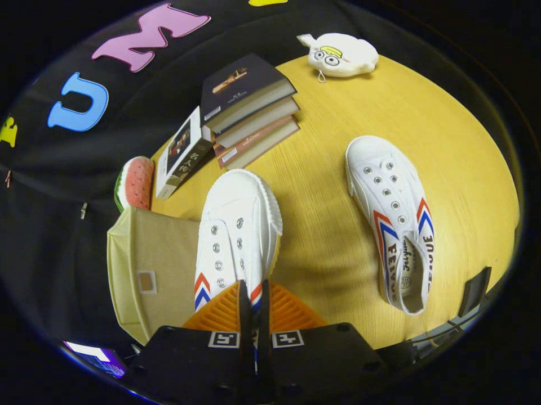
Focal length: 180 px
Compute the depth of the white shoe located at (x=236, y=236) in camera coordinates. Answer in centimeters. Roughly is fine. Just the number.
15

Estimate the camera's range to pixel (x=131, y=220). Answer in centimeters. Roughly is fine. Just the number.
22

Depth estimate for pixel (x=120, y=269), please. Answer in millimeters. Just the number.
288

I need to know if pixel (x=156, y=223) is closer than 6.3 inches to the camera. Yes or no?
no

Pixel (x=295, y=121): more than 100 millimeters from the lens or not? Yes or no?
yes

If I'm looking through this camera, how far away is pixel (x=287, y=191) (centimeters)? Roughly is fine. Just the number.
31

